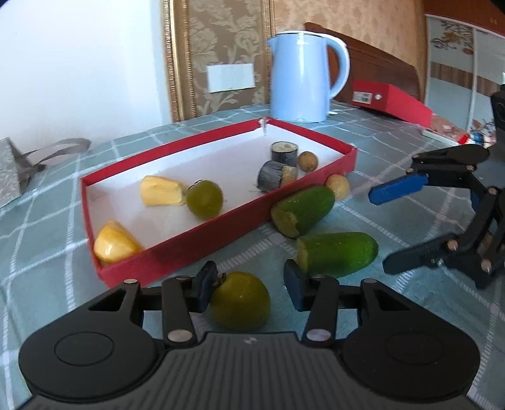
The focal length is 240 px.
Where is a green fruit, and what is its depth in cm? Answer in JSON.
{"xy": [204, 197], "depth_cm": 20.5}
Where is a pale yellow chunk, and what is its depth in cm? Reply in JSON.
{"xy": [158, 191], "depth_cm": 22.7}
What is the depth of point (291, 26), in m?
0.758
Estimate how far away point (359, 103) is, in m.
0.697
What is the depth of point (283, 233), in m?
0.201
